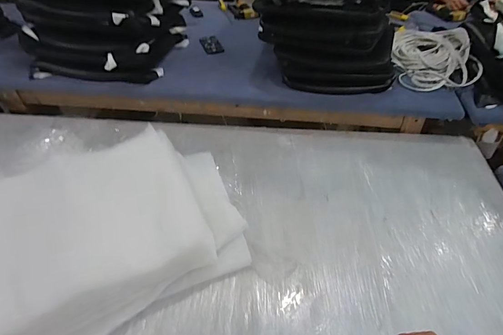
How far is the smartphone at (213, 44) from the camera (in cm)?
159.0
